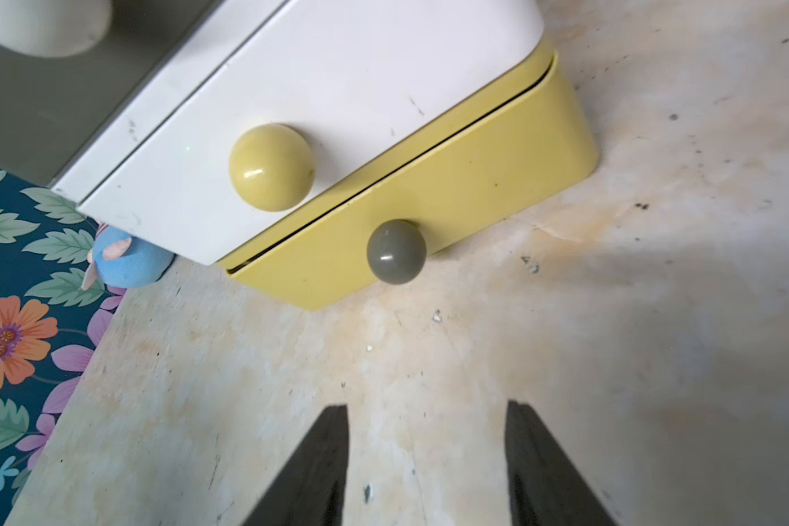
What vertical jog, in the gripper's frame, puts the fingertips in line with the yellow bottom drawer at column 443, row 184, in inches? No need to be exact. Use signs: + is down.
-1
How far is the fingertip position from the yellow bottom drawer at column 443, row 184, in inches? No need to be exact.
4
